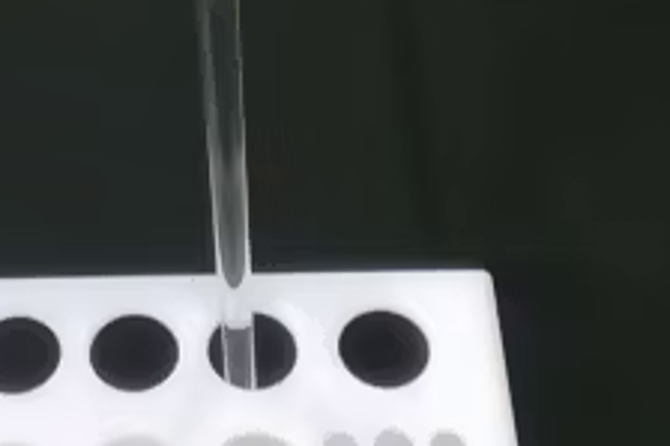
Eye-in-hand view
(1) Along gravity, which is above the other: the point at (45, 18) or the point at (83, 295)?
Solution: the point at (83, 295)
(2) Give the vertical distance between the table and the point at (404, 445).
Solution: 8.8 cm
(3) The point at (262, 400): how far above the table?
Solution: 8.8 cm
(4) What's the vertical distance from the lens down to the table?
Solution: 48.3 cm
